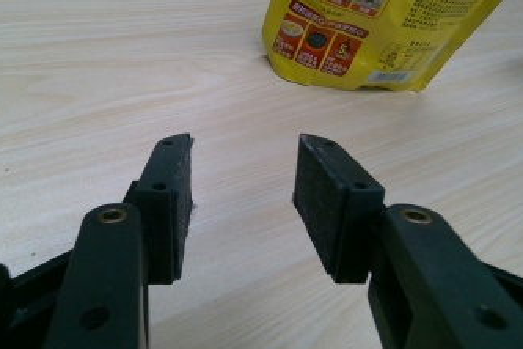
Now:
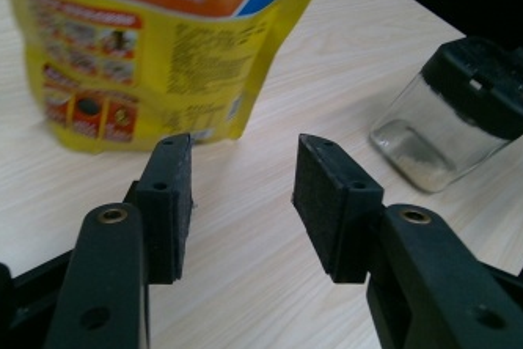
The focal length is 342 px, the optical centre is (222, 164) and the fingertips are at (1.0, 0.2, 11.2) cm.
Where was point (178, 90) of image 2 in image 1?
[412, 24]
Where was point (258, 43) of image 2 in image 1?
out of view
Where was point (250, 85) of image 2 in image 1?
[461, 32]
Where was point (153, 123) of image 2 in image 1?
[370, 58]
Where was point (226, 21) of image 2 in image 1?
out of view
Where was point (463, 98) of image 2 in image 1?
out of view
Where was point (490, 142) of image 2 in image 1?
out of view
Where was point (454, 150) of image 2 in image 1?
out of view
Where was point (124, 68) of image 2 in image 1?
out of view
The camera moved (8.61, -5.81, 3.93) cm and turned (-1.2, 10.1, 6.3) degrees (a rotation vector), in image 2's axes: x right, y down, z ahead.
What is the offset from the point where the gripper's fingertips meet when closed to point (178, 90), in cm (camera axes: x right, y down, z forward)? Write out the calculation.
In image 1: (412, 24)
Lens distortion: small
With the camera's turn undone = (412, 24) rotated by (1.2, -10.1, -6.3) degrees = (326, 10)
Shift in x = 326 - 178 = 148 px
Pixels from centre = 326 - 222 = 104 px
Depth = (focal length * move right - pixels from centre * move ahead) / shift = (342 * 8.61 - 104 * 3.93) / 148 = (2944.62 - 408.72) / 148 = 2535.9 / 148 = 17.1 cm
Right of the camera = (x - centre x) * depth / focal length = (178 - 222) * 17.1 / 342 = -2.2 cm
Down from the camera = (y - centre y) * depth / focal length = (90 - 164) * 17.1 / 342 = -3.7 cm
Offset = (right, down, depth) - fingertips = (-2.2, -3.7, 17.1) - (1.0, 0.2, 11.2) = (-3.2, -3.9, 5.9) cm
Would closing now pinch that exact spot? no
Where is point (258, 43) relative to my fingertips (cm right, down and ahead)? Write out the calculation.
In image 1: out of view, so can't triangulate
Depth ≈ 16.8 cm
Right of the camera = (x - centre x) * depth / focal length = (258 - 222) * 16.8 / 342 = 1.8 cm
Down from the camera = (y - centre y) * depth / focal length = (43 - 164) * 16.8 / 342 = -5.9 cm
Offset = (right, down, depth) - fingertips = (1.8, -5.9, 16.8) - (1.0, 0.2, 11.2) = (0.8, -6.1, 5.6) cm
Would closing now pinch that exact spot? no
